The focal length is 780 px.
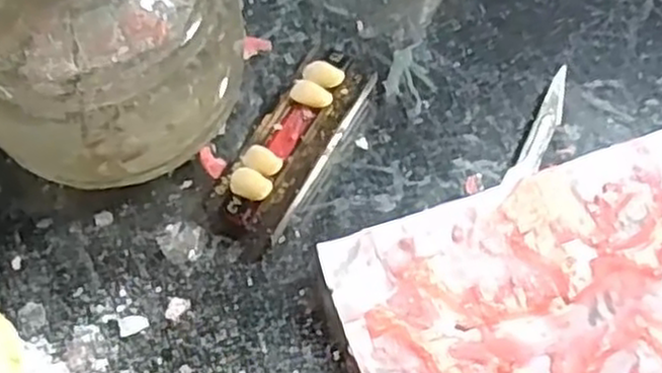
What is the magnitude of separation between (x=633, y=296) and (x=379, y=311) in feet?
0.212

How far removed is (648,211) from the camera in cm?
21.0

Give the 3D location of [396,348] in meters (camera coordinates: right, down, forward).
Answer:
(0.016, 0.039, 0.189)

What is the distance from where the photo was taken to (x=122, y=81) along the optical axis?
0.179 m

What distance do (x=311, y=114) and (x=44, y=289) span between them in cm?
8.6

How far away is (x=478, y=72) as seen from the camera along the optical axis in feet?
0.776

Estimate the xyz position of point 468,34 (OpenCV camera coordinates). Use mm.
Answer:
(42, -47, 242)

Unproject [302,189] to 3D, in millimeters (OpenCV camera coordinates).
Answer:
(-8, 1, 211)

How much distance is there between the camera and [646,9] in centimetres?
24.9

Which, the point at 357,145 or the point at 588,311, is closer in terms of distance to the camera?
the point at 588,311

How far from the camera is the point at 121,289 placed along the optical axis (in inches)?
7.83

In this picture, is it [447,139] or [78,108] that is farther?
[447,139]

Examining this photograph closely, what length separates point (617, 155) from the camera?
0.217 m

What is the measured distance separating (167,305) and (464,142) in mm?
95

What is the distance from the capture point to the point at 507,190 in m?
0.210

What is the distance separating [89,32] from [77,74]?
0.034ft

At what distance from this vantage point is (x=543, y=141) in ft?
0.725

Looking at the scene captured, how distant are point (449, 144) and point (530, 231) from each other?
35mm

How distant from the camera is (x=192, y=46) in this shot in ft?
0.614

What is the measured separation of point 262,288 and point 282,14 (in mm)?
91
